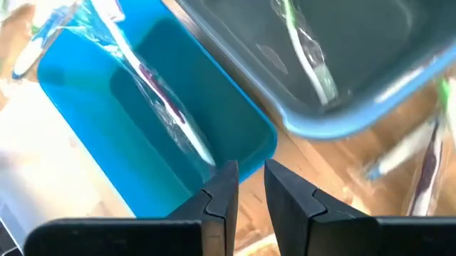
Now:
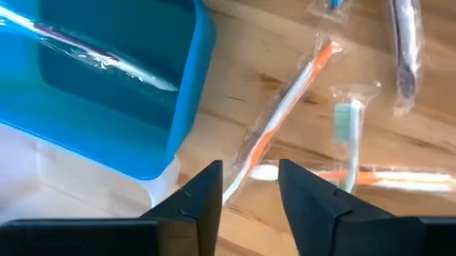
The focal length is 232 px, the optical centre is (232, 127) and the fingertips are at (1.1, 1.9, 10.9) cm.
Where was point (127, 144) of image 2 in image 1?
[153, 193]
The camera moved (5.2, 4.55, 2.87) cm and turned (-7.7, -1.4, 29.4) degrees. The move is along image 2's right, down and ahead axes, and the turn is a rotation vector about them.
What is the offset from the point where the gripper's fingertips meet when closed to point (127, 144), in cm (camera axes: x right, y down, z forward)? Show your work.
In image 1: (153, 193)
Lens distortion: small
With the camera's turn undone = (153, 193) rotated by (7.7, 1.4, -29.4) degrees = (195, 189)
Disparity in x = 195 - 127 = 68 px
Pixels from centre = 195 - 232 = -37 px
Depth = (focal length * move right - pixels from centre * move ahead) / disparity = (232 * 5.2 - (-37) * 2.87) / 68 = (1206.4 - (-106.19)) / 68 = 1312.59 / 68 = 19.3 cm
Right of the camera = (x - centre x) * depth / focal length = (127 - 232) * 19.3 / 232 = -8.7 cm
Down from the camera = (y - centre y) * depth / focal length = (144 - 127) * 19.3 / 232 = 1.4 cm
From the fingertips = (right, down, depth) - fingertips = (-8.7, 1.4, 19.3) - (1.1, 1.9, 10.9) = (-9.8, -0.5, 8.4) cm
Would closing now pinch that exact spot? no
